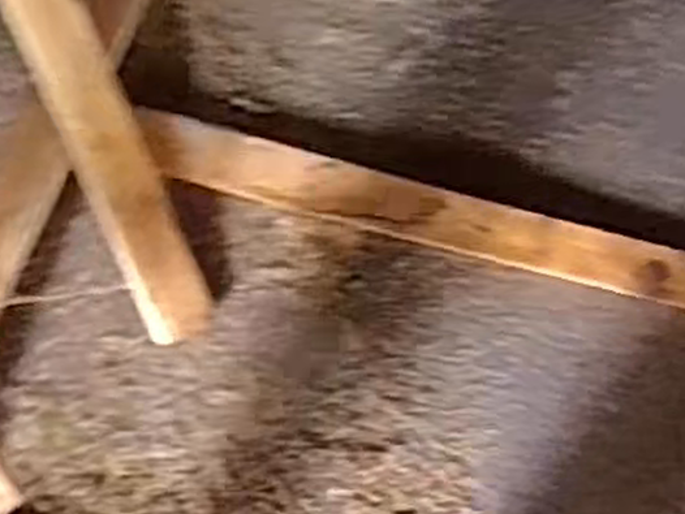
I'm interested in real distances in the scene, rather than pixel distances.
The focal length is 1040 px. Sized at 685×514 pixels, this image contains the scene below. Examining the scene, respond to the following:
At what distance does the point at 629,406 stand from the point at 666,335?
0.205ft

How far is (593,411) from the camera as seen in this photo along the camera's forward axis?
0.793 m

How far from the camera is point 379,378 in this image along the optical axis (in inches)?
31.09

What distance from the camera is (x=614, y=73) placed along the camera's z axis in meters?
0.806

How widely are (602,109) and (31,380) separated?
47.5cm

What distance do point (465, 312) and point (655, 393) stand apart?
0.160 metres

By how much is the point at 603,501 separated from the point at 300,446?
23.9 centimetres

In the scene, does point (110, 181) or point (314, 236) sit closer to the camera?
point (110, 181)

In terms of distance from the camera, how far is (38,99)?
72.6 centimetres

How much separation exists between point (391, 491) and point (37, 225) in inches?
12.66

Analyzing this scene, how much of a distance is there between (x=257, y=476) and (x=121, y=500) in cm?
10.0

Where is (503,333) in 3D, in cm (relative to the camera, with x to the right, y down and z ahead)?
(12.4, 5.9, 79.4)

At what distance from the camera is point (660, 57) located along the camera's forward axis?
810 millimetres

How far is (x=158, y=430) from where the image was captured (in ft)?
2.572

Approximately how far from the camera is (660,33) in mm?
809

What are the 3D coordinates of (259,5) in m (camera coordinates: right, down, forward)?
(-0.061, -0.187, 0.789)

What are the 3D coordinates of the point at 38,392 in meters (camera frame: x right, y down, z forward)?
(-0.220, 0.099, 0.775)

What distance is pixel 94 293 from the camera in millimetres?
775

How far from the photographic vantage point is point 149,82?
776 mm
